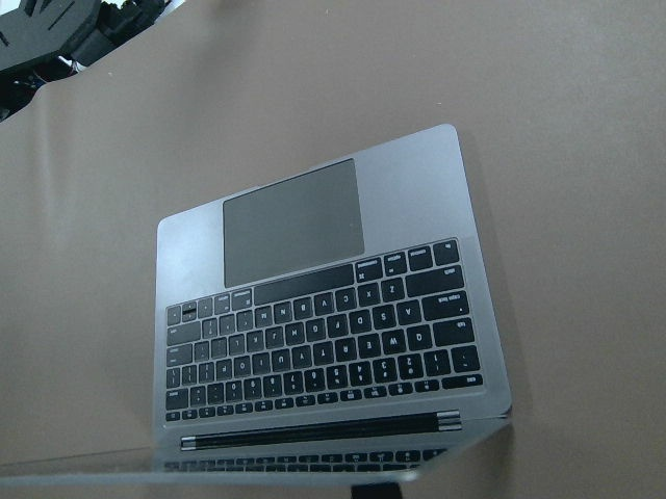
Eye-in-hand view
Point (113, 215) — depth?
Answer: 21.1 inches
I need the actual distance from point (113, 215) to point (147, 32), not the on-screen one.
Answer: 9.4 inches
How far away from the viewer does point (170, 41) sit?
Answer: 22.4 inches
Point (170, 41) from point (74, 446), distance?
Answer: 18.0 inches
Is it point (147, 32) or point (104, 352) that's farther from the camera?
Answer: Point (147, 32)
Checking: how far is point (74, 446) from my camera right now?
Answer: 18.7 inches
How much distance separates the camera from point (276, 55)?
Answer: 19.0 inches
